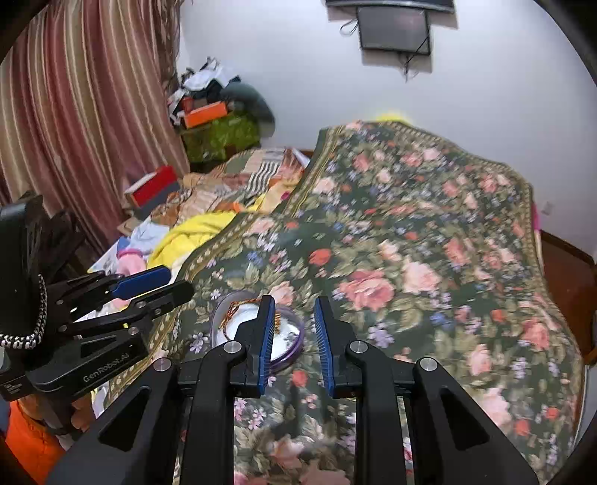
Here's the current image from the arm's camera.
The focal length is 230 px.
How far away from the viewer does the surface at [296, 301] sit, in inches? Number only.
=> 10.9
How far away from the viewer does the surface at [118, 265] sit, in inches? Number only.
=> 21.8
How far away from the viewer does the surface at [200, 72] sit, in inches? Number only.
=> 46.5
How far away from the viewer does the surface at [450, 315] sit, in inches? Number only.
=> 8.1
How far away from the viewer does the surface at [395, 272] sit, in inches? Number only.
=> 10.5
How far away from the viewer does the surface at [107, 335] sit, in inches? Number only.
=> 3.6
